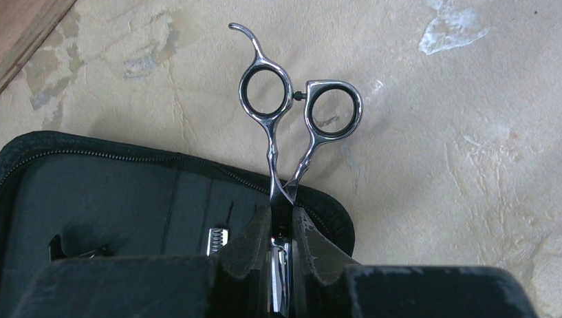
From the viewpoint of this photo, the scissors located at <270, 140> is 13.9cm away.
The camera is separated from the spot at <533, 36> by 14.3cm.
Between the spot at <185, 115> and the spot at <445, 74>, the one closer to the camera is the spot at <445, 74>.
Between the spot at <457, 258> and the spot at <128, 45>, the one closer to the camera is the spot at <457, 258>.
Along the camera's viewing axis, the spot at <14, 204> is 15.4cm out.
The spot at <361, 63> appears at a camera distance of 15.8cm.
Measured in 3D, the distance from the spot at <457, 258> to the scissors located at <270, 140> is 11.8cm.
